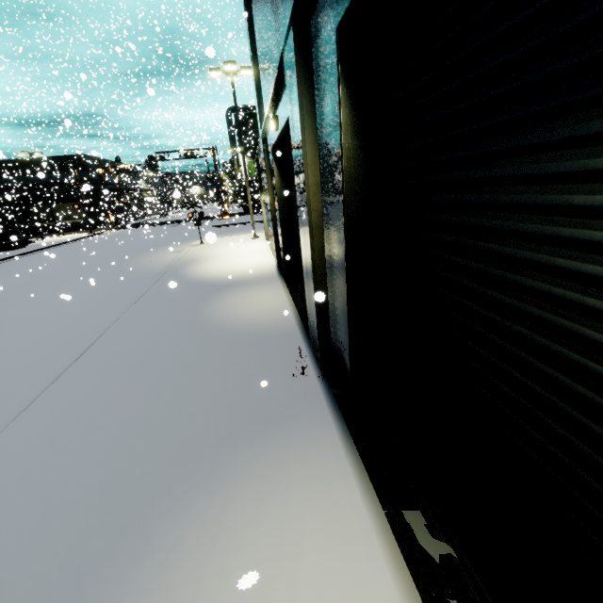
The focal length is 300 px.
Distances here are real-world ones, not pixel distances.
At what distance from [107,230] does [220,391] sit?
46218 millimetres

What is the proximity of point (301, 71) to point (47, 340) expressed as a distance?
9306 millimetres

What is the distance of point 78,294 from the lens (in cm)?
1265

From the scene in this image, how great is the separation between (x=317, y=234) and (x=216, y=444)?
3187mm

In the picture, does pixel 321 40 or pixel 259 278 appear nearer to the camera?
pixel 321 40

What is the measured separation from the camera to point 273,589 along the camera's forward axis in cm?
245

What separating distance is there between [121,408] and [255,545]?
3.27 m

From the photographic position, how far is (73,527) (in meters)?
3.08

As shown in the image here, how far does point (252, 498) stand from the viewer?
3.19 meters

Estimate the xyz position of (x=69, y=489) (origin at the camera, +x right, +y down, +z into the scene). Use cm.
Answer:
(-269, 218, 350)

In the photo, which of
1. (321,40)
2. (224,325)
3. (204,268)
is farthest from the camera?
(204,268)

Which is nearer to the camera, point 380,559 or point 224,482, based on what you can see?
point 380,559

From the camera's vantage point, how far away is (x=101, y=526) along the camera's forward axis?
10.0ft

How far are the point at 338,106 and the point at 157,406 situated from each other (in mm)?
4814

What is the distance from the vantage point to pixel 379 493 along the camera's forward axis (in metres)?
3.26

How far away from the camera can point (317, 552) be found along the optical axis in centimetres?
266

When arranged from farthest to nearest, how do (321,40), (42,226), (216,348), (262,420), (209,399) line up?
(42,226), (216,348), (209,399), (262,420), (321,40)

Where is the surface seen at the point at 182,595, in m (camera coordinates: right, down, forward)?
(-0.97, 2.41, 2.46)

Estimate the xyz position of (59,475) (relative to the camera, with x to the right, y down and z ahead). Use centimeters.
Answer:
(-297, 213, 370)

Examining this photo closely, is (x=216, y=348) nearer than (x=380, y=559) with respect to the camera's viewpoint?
No

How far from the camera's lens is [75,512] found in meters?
3.24

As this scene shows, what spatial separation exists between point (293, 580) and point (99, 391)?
14.9ft

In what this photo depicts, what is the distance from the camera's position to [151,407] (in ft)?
15.6
